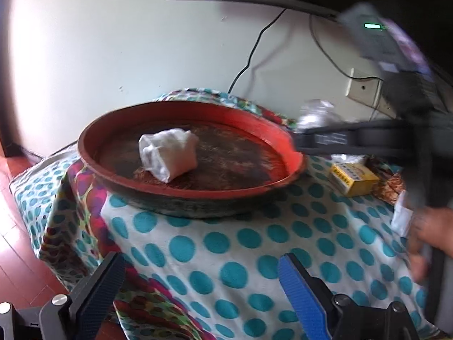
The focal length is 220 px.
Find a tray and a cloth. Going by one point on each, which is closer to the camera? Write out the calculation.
Tray: pixel (262, 124), depth ≈ 39.1 cm
Cloth: pixel (169, 154), depth ≈ 24.3 cm
Compare the depths: 24.3 < 39.1
Answer: cloth
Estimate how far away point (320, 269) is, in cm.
17.4
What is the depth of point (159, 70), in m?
0.63
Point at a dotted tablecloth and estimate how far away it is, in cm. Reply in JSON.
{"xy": [223, 256], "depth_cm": 18.2}
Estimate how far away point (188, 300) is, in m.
0.21
